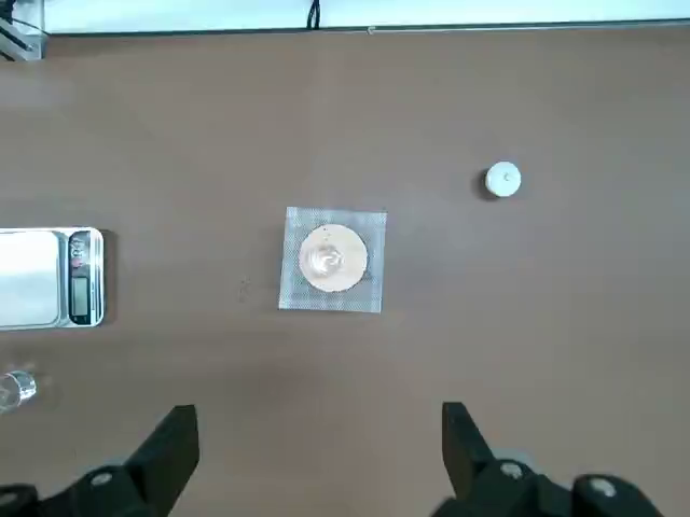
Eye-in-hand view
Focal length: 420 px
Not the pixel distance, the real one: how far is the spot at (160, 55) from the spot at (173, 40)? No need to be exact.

about 31 mm

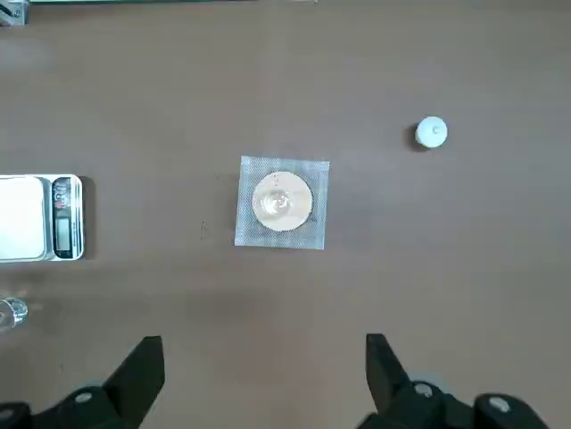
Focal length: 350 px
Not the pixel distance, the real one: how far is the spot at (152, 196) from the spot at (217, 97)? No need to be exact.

about 208 mm

